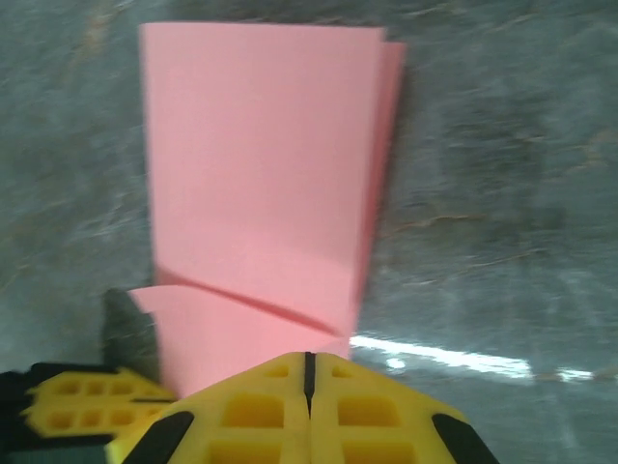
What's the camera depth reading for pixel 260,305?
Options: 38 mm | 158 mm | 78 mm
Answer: 158 mm
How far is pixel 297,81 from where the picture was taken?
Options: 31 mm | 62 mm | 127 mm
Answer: 127 mm
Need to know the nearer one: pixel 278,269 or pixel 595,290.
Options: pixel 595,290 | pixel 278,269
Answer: pixel 595,290
